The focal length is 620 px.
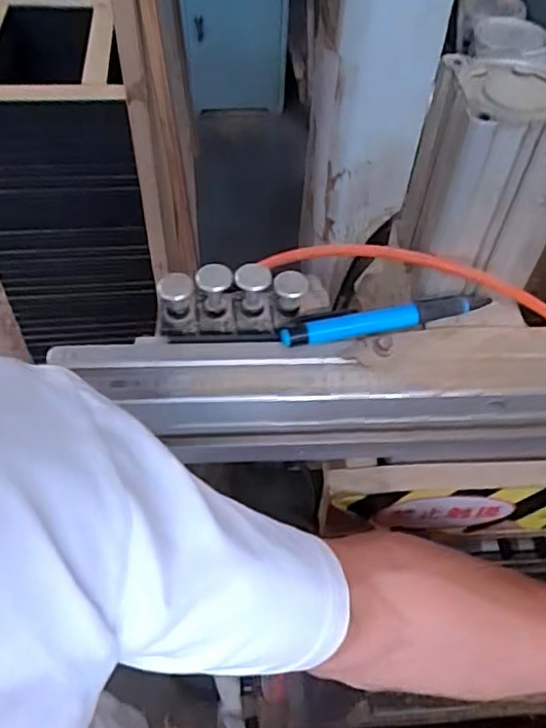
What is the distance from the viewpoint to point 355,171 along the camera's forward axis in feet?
3.054

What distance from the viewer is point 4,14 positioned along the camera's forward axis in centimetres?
75.1

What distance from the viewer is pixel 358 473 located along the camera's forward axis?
0.452 meters

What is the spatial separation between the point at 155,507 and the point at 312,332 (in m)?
0.132

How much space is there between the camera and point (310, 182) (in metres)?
0.999

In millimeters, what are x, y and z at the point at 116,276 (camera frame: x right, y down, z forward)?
(-202, -114, 791)

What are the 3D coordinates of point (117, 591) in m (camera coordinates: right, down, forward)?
(-0.059, 0.085, 0.239)

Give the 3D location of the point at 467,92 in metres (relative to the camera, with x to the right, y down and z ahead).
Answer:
(0.092, -0.128, 0.281)

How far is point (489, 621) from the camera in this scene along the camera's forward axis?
385 mm

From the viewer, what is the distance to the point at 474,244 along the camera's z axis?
33.2cm

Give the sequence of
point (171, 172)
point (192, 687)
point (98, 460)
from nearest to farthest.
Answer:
point (98, 460) < point (171, 172) < point (192, 687)

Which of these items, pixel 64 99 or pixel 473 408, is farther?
pixel 64 99

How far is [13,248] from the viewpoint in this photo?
735 mm

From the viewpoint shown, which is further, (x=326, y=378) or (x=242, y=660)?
(x=326, y=378)

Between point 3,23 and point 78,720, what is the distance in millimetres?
817

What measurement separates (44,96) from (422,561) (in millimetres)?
524

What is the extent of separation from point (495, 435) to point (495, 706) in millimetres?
766

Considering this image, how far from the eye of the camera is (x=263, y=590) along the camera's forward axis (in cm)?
28.7

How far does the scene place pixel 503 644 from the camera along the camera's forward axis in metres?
0.389

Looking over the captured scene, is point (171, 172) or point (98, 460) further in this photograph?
point (171, 172)

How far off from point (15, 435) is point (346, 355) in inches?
7.25

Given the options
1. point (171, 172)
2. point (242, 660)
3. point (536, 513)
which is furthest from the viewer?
point (171, 172)

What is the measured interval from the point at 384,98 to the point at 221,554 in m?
0.725
